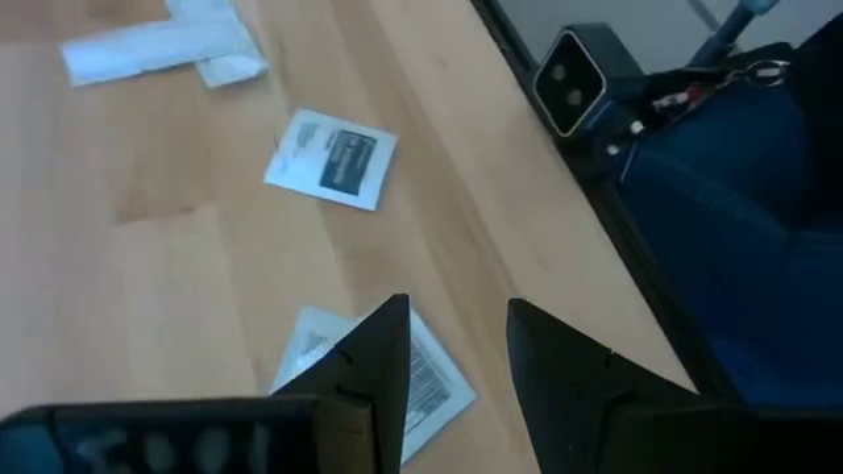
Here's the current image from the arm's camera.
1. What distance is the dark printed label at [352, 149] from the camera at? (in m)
approx. 0.224 metres
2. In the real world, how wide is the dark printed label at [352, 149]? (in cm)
approx. 2.0 centimetres
